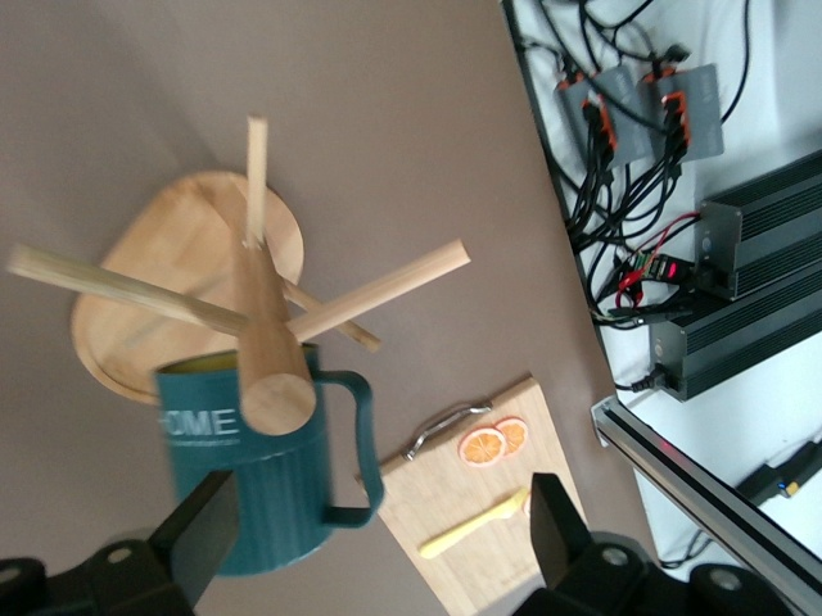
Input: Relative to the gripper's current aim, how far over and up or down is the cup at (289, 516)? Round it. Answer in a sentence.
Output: Move 4 centimetres left and 3 centimetres down to align with the cup.
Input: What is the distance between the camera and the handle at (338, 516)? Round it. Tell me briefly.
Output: About 24 centimetres from the camera.
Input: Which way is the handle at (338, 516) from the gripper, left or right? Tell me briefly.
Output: left
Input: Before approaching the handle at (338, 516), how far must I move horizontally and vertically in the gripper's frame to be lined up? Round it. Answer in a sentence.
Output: The alignment correction needed for the handle at (338, 516) in the gripper's own frame is 3 centimetres left and 4 centimetres down.
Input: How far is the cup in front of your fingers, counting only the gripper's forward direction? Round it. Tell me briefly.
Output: Looks like 5 centimetres.
